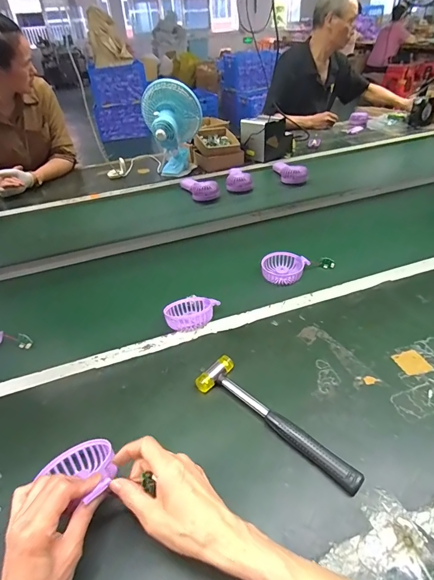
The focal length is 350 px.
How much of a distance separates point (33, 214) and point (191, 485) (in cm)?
103.4

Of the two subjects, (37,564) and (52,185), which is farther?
(52,185)

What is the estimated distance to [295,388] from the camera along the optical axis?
1.656ft

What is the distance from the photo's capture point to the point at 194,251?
81.9 cm

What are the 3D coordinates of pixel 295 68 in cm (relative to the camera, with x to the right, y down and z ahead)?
(35.4, -100.0, 156.5)

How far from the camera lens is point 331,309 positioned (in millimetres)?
629

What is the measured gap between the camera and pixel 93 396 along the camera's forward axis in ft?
1.64

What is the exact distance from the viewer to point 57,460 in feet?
1.36

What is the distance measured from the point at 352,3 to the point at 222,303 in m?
1.55

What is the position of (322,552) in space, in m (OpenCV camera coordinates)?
(0.109, 0.272, 0.359)

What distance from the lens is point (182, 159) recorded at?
4.152 ft

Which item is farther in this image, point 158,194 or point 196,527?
point 158,194

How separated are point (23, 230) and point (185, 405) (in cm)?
80.9

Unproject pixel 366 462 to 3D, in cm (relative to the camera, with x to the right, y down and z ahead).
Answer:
(18.1, 20.9, 42.0)

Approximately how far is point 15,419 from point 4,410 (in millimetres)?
27

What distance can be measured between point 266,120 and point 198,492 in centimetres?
123.9

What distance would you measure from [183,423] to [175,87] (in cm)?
106.9

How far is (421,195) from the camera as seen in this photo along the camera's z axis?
104.7 cm

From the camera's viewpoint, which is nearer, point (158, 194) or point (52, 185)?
point (158, 194)

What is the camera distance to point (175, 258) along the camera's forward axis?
31.49 inches

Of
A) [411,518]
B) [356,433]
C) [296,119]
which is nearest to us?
[411,518]

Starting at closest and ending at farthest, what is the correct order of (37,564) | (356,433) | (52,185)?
(37,564) → (356,433) → (52,185)

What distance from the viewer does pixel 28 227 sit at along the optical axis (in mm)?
1023
